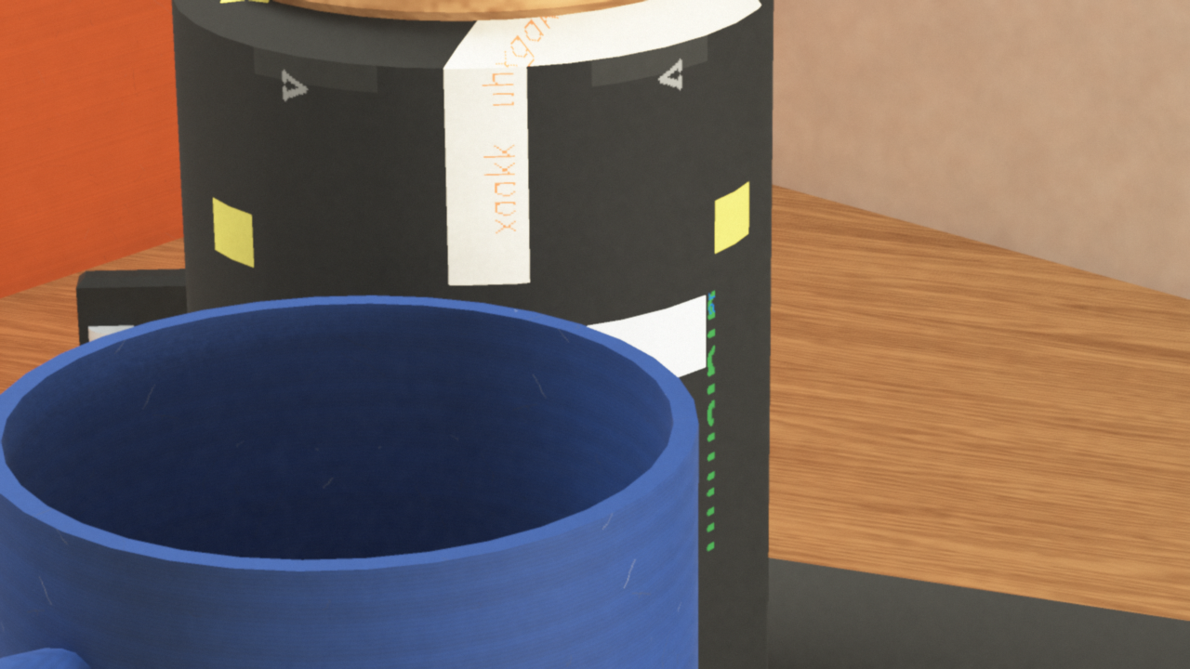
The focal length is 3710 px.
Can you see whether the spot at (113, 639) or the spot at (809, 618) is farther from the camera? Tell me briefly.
It would be the spot at (809, 618).
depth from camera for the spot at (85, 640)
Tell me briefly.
Looks like 42.4 cm.
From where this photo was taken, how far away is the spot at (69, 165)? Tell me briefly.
469.0 cm or so.
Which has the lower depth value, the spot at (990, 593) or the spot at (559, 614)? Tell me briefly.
Should be the spot at (559, 614).
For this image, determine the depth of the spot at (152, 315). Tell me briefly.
Around 225.8 cm.
